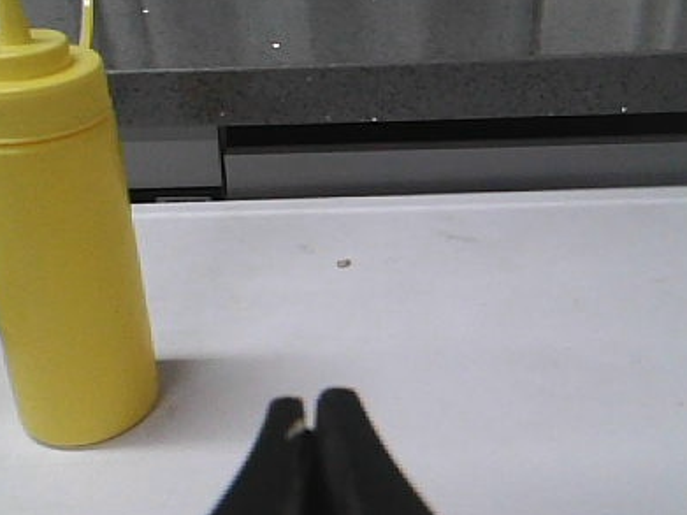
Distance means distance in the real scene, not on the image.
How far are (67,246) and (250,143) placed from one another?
0.878ft

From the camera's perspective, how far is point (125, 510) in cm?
33.8

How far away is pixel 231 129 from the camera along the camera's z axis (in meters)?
0.575

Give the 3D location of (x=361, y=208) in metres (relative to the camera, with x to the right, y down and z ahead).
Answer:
(0.011, -0.032, 0.557)

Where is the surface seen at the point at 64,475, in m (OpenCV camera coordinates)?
(-0.115, 0.089, 0.356)

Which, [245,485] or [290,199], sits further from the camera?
[290,199]

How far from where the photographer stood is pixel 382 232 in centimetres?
52.8

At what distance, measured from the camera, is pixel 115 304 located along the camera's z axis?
1.141 ft

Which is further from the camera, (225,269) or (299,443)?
(225,269)

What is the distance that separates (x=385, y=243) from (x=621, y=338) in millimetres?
151

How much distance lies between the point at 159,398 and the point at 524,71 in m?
0.294

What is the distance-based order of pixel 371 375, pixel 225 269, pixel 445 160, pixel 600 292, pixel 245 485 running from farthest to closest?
pixel 445 160, pixel 225 269, pixel 600 292, pixel 371 375, pixel 245 485

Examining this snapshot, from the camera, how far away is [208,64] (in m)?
0.540

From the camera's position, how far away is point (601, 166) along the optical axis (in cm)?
57.1

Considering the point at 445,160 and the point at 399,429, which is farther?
the point at 445,160

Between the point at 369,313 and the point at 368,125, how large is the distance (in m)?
0.171

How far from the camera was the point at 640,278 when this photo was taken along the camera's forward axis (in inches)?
18.47

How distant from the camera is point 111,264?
34.0cm

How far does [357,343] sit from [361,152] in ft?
0.591

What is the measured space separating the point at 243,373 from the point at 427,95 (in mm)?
223

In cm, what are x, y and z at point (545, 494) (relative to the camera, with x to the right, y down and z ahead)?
(7.8, 9.1, 33.8)

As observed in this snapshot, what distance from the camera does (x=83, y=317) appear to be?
34.0 cm

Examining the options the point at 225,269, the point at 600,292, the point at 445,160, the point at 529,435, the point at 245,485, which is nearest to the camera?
the point at 245,485
